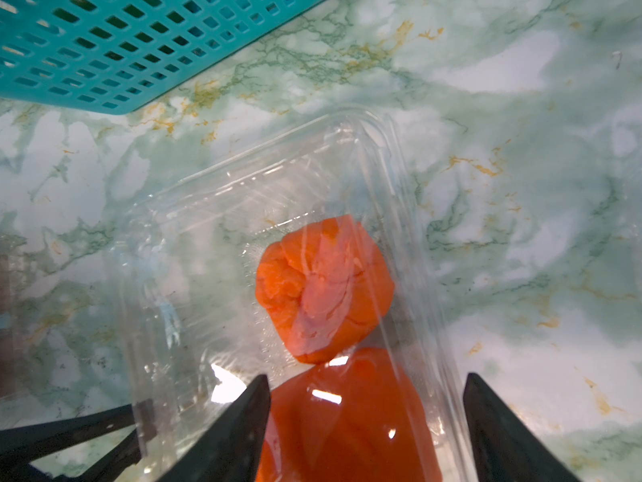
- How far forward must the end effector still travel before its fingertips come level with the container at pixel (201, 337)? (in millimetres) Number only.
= 71
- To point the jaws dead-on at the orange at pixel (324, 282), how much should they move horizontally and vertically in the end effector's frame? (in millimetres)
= 15 to the left, then 21 up
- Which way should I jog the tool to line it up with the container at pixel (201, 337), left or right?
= left
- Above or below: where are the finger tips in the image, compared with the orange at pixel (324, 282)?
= below
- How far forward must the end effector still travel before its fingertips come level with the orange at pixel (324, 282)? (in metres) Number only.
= 0.031
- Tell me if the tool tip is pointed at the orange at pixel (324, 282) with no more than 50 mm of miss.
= yes
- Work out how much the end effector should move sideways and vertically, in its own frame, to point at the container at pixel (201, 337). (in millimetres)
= 108 to the left, then 51 down
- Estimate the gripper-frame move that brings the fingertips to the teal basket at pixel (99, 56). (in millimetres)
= 143 to the left, then 104 up, then 109 forward
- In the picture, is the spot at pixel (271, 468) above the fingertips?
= no
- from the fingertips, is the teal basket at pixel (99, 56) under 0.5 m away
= yes
